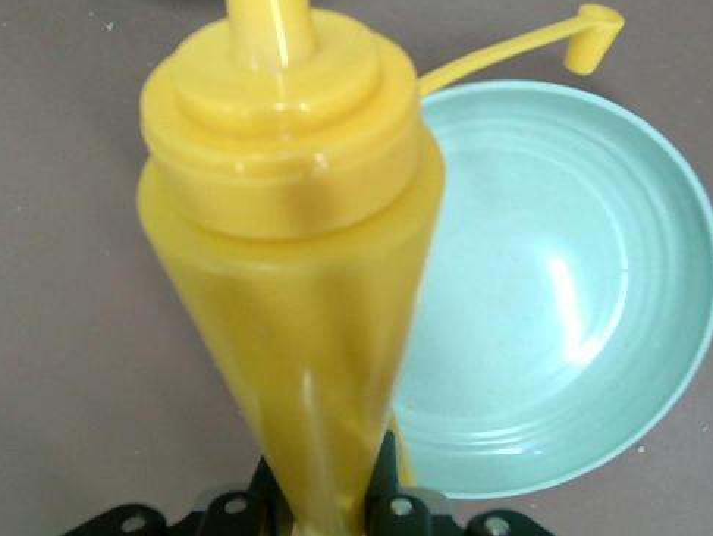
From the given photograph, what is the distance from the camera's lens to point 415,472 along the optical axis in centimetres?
28.5

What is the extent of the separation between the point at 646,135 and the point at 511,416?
15.0 centimetres

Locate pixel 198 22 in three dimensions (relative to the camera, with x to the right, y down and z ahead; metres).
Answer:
(-0.063, -0.097, 0.225)

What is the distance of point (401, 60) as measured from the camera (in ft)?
0.240

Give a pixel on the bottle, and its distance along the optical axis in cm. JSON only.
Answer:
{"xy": [289, 272], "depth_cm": 6.9}

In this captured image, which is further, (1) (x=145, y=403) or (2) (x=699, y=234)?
(1) (x=145, y=403)

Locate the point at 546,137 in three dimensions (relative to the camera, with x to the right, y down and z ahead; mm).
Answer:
(79, -54, 231)

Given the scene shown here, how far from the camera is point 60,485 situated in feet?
1.021

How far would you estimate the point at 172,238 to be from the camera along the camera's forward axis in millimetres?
71

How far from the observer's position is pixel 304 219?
0.222 feet

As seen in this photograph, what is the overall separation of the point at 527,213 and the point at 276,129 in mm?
204

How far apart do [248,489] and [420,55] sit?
0.582 feet

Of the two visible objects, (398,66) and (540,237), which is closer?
(398,66)

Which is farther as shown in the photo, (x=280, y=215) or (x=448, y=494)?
(x=448, y=494)

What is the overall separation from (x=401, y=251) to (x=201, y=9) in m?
0.191

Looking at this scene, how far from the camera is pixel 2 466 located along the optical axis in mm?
306

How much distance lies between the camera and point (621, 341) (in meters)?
0.274

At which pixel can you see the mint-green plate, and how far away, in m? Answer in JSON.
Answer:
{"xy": [561, 301], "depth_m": 0.267}

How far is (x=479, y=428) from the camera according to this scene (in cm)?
29.1
